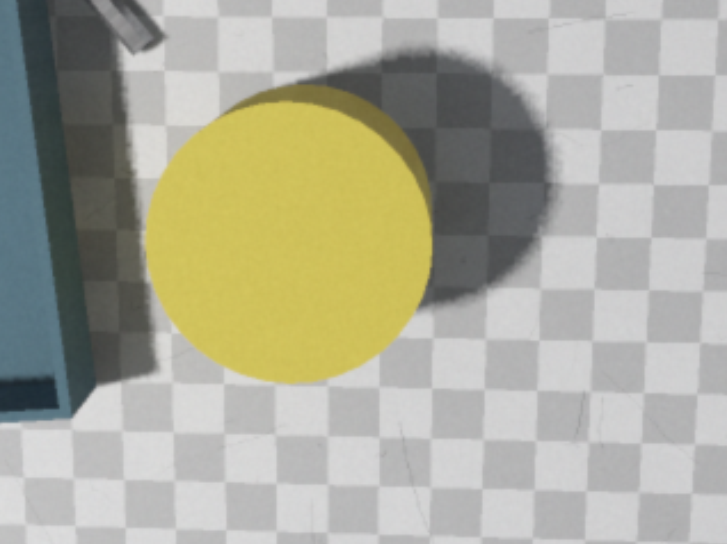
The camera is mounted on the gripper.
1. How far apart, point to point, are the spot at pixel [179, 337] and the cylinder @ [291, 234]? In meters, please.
0.060
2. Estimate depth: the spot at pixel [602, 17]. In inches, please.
11.7
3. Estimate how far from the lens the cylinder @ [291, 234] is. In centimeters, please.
27.3
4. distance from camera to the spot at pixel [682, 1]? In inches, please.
11.6
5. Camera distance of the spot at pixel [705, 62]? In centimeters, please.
29.9
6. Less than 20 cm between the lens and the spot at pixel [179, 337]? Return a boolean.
False
